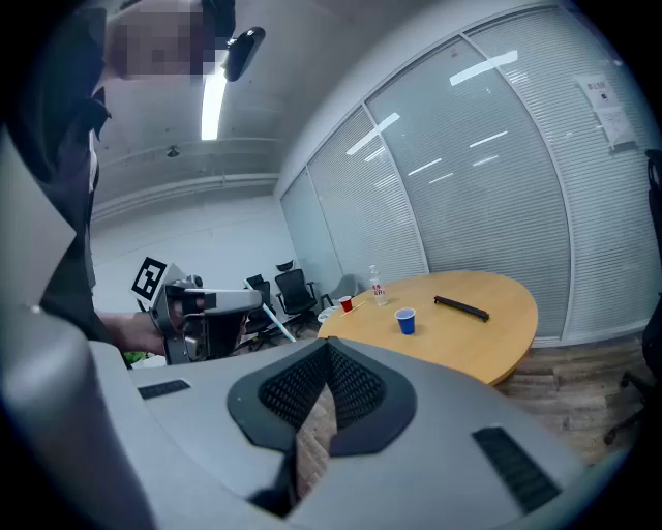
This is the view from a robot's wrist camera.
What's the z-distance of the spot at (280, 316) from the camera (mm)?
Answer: 2716 mm
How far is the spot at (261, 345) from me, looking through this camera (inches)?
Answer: 91.3 in
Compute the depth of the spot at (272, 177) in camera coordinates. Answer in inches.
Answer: 100.7 in
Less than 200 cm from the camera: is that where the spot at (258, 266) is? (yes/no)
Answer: no
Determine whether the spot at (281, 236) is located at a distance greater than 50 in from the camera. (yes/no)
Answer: yes
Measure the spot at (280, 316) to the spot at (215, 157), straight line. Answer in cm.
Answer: 319.9 cm
